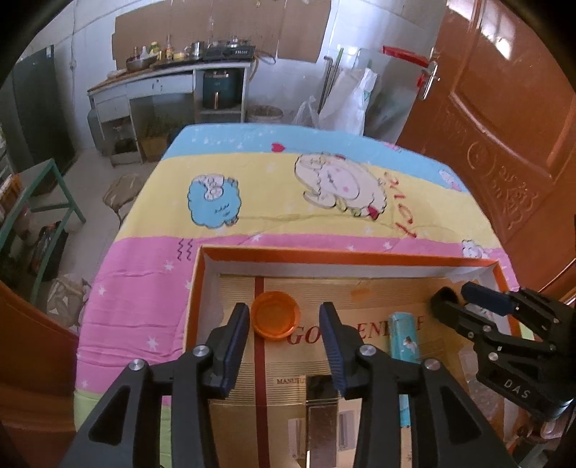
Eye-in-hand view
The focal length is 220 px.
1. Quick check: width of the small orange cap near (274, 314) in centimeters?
3.0
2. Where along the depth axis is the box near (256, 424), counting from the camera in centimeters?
9.7
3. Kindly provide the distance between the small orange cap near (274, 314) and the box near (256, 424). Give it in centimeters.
7.1
